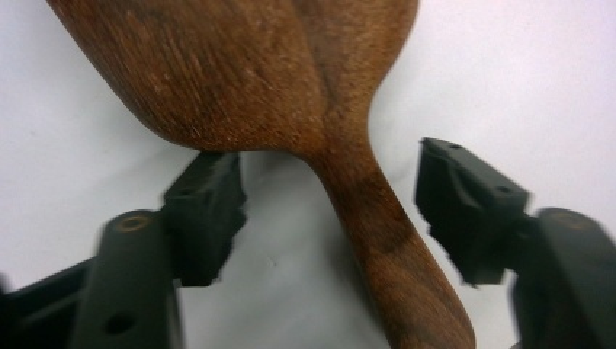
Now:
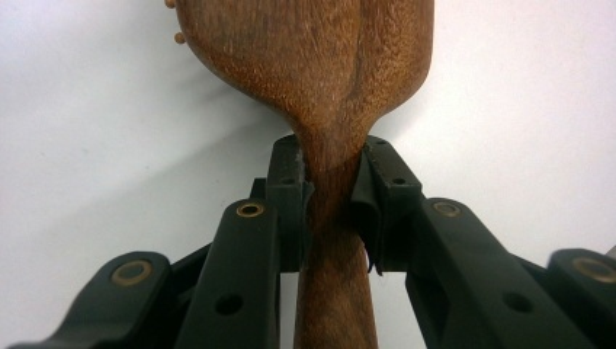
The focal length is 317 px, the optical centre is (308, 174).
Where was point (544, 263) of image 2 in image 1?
hidden
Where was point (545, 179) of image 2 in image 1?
[573, 161]
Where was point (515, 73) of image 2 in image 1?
[543, 35]
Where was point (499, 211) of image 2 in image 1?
hidden
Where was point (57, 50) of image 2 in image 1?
out of view
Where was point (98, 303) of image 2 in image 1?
on the gripper
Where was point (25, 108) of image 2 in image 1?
out of view
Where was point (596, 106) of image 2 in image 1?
out of view
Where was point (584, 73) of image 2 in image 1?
out of view
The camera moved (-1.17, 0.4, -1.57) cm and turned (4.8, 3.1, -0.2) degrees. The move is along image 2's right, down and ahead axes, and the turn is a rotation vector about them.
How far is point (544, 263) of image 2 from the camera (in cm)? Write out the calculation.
Match in image 1: hidden, so can't triangulate
Depth by eye ≈ 16.1 cm
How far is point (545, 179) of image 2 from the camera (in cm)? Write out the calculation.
Match in image 1: (573, 161)
Lens distortion: small
Corrected for the turn = (573, 161) rotated by (-4.8, -3.1, 0.2) degrees = (545, 188)
Parallax in y = 188 - 179 = 9 px, too small to triangulate
Depth by eye ≈ 15.9 cm
